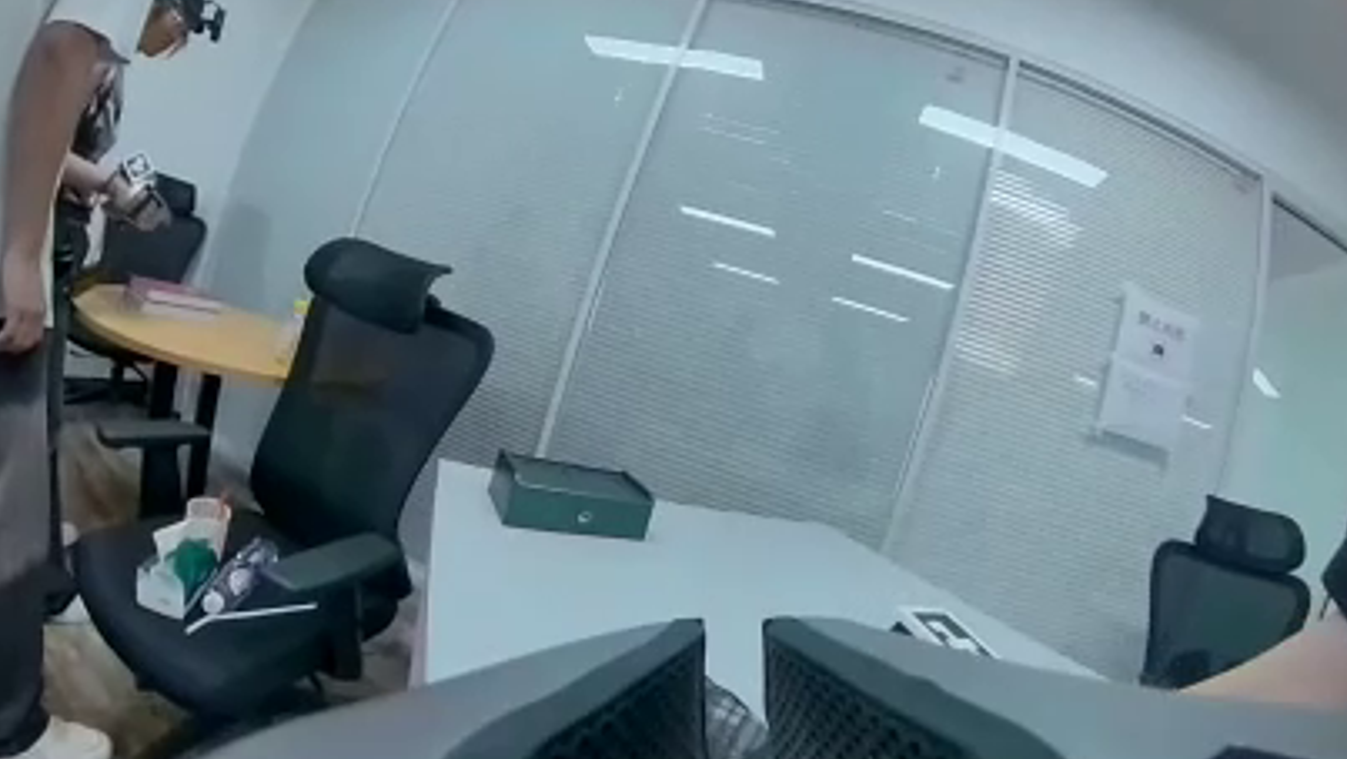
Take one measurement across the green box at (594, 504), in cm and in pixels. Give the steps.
True span ≈ 24.0 cm
Edges: (494, 486), (649, 514)
Span in pixels = √((649 − 494)² + (514 − 486)²) = 158 px
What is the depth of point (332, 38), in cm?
168.7
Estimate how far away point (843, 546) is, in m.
1.151
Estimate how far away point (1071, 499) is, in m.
1.295
